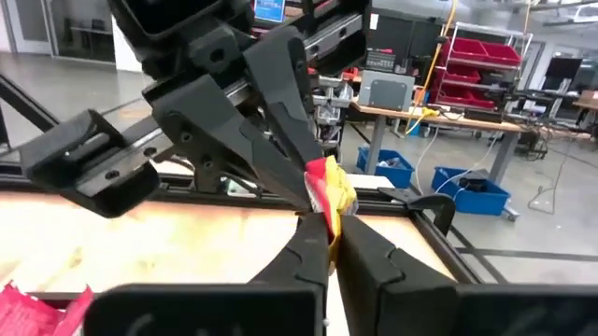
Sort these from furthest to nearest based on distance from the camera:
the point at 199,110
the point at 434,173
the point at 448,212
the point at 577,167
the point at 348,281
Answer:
the point at 577,167, the point at 434,173, the point at 448,212, the point at 199,110, the point at 348,281

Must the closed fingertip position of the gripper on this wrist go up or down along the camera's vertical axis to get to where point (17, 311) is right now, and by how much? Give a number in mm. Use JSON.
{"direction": "down", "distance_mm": 81}

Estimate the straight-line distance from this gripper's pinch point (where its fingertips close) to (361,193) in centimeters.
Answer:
48.3

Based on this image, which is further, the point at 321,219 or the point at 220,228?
the point at 220,228

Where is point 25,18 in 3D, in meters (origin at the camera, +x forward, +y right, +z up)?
(4.370, -4.005, 2.206)

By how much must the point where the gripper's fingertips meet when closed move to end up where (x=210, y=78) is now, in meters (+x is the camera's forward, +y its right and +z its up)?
(0.021, -0.049, 0.058)

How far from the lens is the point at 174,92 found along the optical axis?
0.421 feet

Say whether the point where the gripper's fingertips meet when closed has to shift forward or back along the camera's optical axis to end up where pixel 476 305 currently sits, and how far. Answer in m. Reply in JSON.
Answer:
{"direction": "back", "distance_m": 0.074}

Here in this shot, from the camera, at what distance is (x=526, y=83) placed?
14.909 ft

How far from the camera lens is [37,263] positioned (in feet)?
1.12

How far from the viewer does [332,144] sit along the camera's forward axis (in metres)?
2.16

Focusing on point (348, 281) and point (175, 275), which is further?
point (175, 275)

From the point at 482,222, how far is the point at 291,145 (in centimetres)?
267.8

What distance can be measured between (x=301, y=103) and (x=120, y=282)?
0.32 m

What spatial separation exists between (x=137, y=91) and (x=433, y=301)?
4.31 meters

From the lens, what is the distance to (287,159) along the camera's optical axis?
5.20 inches

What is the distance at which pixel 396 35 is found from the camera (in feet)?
14.01

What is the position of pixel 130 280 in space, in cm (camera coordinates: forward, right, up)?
(33.5, -19.0, -12.5)

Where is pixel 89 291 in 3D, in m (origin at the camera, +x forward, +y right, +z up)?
(0.240, -0.170, -0.099)

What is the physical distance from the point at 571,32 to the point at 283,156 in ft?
19.45

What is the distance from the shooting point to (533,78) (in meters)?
4.50

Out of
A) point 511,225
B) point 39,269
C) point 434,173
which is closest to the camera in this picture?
point 39,269

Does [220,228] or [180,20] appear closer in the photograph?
[180,20]

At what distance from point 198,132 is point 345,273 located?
95mm

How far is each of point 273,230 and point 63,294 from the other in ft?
0.85

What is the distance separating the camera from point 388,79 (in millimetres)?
2062

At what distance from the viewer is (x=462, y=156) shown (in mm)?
3538
